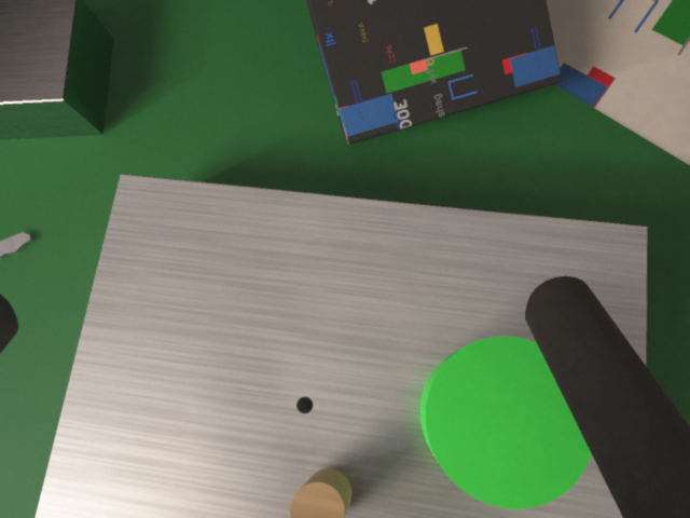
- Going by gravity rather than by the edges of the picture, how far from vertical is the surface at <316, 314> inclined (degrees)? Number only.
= 90
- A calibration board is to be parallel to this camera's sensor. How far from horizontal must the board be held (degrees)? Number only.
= 15
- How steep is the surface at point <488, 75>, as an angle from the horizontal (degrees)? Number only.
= 26
